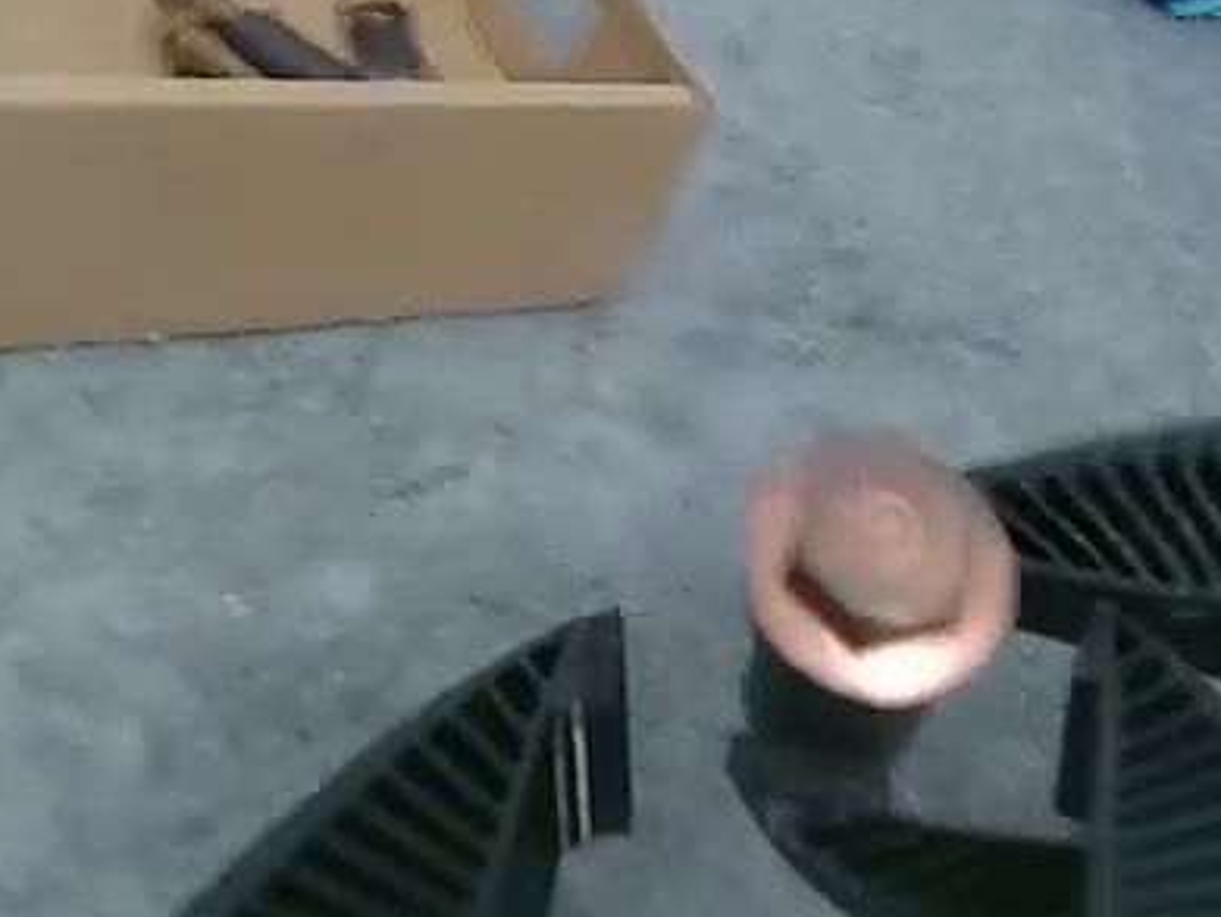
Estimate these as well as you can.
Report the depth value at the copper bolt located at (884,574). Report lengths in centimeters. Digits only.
11.1
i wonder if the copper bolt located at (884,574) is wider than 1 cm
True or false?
true
